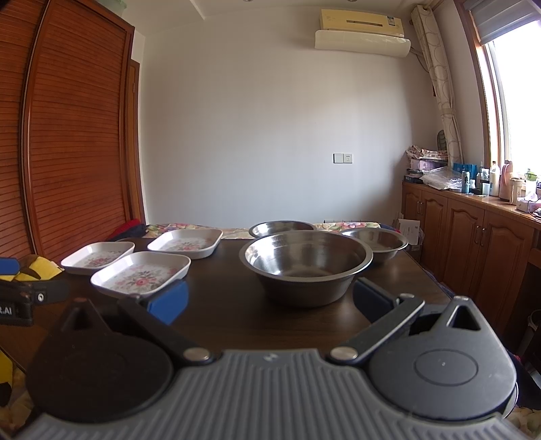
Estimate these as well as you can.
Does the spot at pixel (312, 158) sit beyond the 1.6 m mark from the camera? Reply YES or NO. YES.
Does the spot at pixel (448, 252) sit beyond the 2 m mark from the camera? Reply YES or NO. NO.
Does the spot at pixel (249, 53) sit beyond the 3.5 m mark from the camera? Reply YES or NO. NO.
